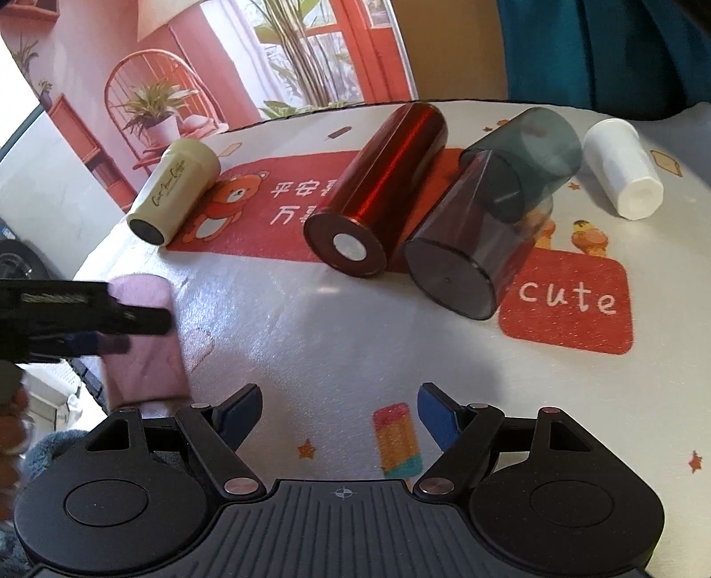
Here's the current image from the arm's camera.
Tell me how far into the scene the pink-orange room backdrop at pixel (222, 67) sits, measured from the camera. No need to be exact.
60 centimetres

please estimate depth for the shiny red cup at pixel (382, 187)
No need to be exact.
22 centimetres

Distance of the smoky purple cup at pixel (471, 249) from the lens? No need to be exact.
15 centimetres

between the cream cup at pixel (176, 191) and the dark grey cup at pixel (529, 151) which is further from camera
the cream cup

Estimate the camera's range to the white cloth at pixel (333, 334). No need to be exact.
22 centimetres

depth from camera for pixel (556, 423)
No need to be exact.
7 centimetres

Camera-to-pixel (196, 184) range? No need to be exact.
37 centimetres

